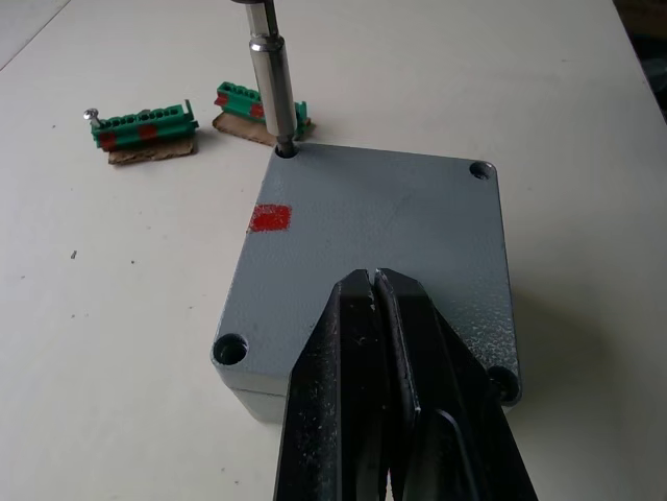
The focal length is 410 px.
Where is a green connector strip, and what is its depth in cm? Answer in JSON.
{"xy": [119, 133], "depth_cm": 19.9}
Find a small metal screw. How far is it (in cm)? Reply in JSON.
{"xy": [91, 114], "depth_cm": 19.0}
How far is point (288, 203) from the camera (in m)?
0.12
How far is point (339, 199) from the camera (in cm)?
12.4
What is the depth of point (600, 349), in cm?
16.0
